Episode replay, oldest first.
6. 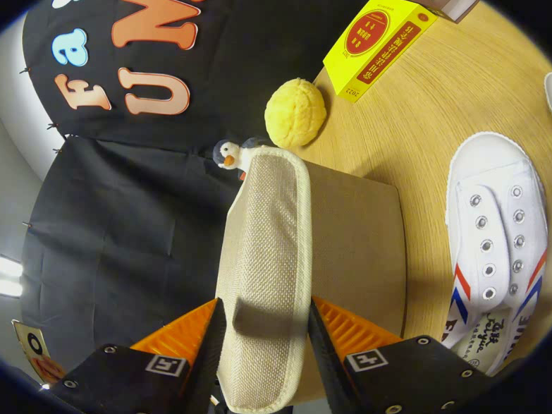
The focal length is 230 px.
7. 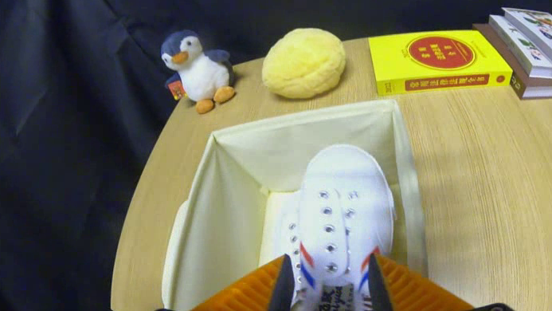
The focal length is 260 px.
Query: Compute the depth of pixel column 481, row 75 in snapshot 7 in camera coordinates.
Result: 33.4 centimetres
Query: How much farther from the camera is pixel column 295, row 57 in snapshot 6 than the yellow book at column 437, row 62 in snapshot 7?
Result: 17.8 centimetres
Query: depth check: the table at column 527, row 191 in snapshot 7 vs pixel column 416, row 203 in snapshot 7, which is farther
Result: the table at column 527, row 191 in snapshot 7
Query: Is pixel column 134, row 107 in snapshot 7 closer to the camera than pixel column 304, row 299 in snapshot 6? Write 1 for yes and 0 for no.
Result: 0
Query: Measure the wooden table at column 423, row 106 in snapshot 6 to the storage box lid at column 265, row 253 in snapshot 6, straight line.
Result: 26.8 centimetres
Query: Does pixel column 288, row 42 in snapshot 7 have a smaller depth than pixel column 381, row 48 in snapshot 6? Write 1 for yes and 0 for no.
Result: 0
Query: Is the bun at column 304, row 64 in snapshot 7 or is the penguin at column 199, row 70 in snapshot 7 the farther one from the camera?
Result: the penguin
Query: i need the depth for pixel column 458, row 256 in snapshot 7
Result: 22.7 centimetres
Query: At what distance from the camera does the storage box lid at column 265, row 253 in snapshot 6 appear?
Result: 13.8 centimetres
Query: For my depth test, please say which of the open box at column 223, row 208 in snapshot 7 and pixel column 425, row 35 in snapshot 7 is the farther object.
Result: pixel column 425, row 35 in snapshot 7
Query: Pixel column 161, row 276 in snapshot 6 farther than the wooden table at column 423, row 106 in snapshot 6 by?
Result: 74.0 centimetres
